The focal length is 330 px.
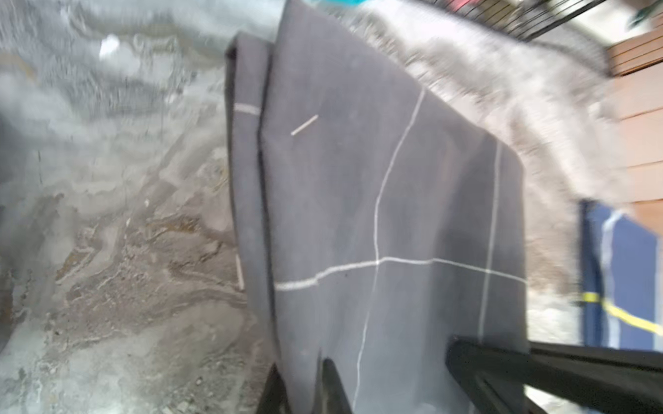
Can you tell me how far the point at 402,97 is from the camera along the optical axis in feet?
0.46

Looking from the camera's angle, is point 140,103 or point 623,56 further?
point 623,56

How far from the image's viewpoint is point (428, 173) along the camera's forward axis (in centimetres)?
15.1

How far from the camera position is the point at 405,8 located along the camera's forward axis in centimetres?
27.8

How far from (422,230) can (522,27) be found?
12.94 inches

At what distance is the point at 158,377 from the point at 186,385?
0.01m

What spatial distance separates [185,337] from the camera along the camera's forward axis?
0.17m

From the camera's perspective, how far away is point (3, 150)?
135 millimetres

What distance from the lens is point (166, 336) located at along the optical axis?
0.17m

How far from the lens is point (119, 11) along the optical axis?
163 millimetres

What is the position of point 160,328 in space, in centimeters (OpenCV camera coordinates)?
(-8.5, 5.6, 16.3)

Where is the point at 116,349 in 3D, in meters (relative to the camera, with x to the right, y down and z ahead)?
(-0.101, 0.062, 0.153)

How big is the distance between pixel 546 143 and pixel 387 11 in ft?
0.76

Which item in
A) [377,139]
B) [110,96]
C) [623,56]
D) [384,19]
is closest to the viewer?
[377,139]

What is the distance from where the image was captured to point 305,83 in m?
0.10

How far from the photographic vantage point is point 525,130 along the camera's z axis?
0.36m

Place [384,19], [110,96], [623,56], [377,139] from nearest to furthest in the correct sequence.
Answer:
1. [377,139]
2. [110,96]
3. [384,19]
4. [623,56]

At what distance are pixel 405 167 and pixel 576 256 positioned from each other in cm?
33.7

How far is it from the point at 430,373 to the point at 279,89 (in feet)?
0.43

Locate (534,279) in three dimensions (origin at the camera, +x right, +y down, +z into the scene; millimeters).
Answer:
(189, 62, 335)

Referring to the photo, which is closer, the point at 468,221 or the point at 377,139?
the point at 377,139

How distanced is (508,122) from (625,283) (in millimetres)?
226

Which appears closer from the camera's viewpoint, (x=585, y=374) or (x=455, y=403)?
(x=585, y=374)
